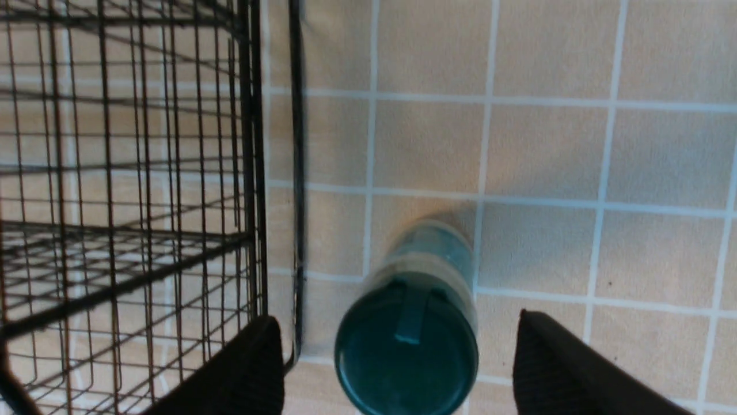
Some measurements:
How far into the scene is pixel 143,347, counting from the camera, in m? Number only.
0.260

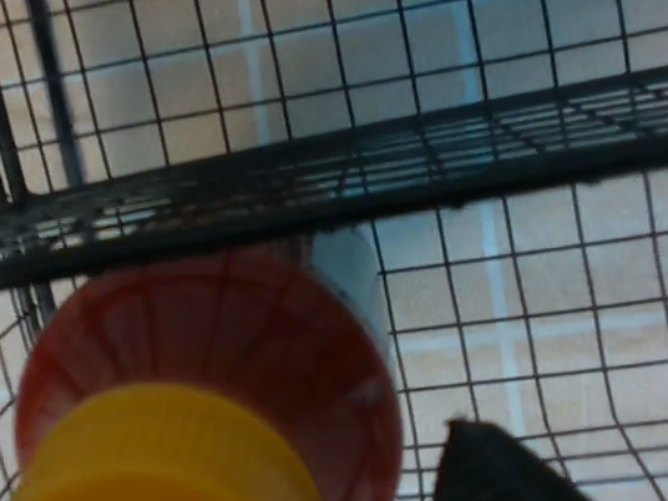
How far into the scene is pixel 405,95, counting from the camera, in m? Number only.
0.265

